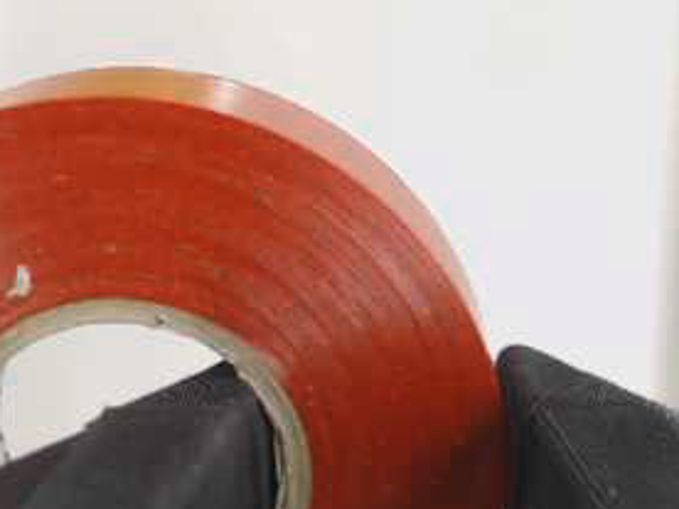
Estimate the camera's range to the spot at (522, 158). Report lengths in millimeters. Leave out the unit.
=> 278
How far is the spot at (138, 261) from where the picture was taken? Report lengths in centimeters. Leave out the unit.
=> 14
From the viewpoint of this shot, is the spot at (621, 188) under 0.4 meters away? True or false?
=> true
